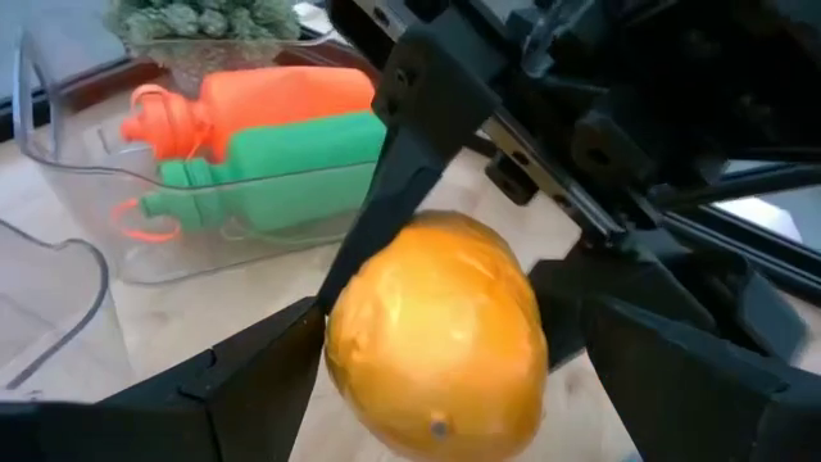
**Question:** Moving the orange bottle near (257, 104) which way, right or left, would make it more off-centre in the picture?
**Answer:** Left

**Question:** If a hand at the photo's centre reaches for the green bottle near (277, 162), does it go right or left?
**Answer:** Left

